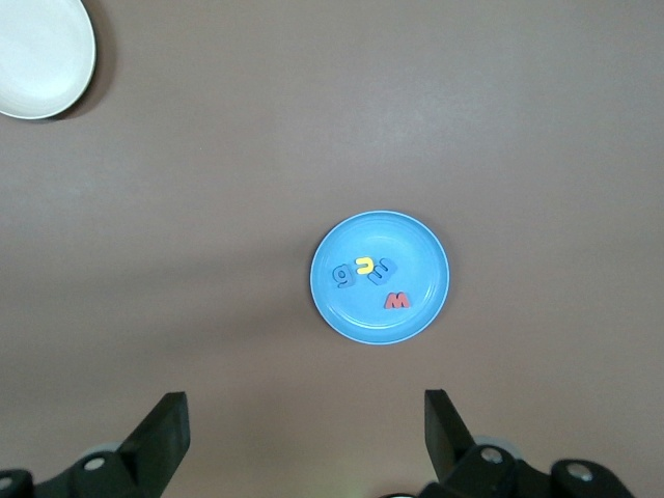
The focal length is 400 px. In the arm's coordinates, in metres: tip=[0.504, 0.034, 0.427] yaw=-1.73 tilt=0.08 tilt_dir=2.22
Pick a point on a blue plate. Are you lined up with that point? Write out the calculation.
Blue plate: pixel (379, 267)
Spot straight below the gripper: (339, 242)
Gap right in the image ≈ 0.058 m
Gap up in the image ≈ -0.037 m
Image right, in the arm's axes = (cos(yaw), sin(yaw)) = (cos(-1.73), sin(-1.73)) = (-0.159, -0.987)
Image up, in the arm's axes = (-sin(yaw), cos(yaw)) = (0.987, -0.159)
Move = gap right · image right + gap up · image up = 0.058 · (-0.159, -0.987) + (-0.037) · (0.987, -0.159) = (-0.046, -0.051) m
New position = tip + move = (0.504, 0.034) + (-0.046, -0.051) = (0.458, -0.017) m
Distance to move = √((-0.046)² + (-0.051)²) = 0.069 m
Lined up (within 0.02 m)? 0.069 ≥ 0.02, so no
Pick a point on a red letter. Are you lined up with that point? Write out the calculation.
Red letter: pixel (395, 300)
Spot straight below the gripper: (339, 242)
Gap right in the image ≈ 0.083 m
Gap up in the image ≈ -0.088 m
Image right, in the arm's axes = (cos(yaw), sin(yaw)) = (cos(-1.73), sin(-1.73)) = (-0.159, -0.987)
Image up, in the arm's axes = (-sin(yaw), cos(yaw)) = (0.987, -0.159)
Move = gap right · image right + gap up · image up = 0.083 · (-0.159, -0.987) + (-0.088) · (0.987, -0.159) = (-0.100, -0.068) m
New position = tip + move = (0.504, 0.034) + (-0.100, -0.068) = (0.404, -0.034) m
Distance to move = √((-0.100)² + (-0.068)²) = 0.121 m
Lined up (within 0.02 m)? 0.121 ≥ 0.02, so no
